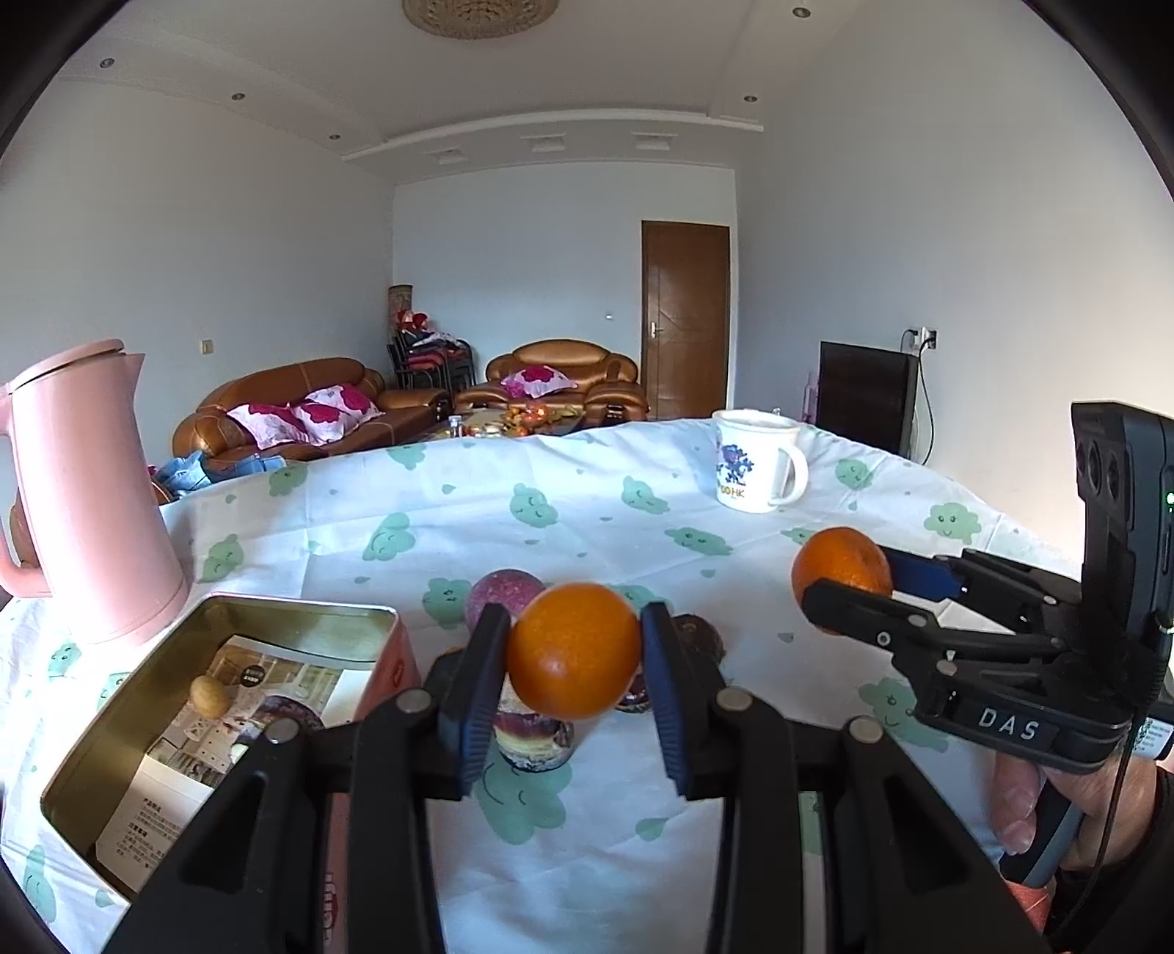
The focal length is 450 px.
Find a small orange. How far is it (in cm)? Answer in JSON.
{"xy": [572, 650], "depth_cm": 10.3}
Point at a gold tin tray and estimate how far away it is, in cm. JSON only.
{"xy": [287, 621], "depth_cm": 22.6}
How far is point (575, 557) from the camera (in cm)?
37.3
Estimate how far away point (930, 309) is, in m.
1.186
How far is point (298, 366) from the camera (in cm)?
267.7
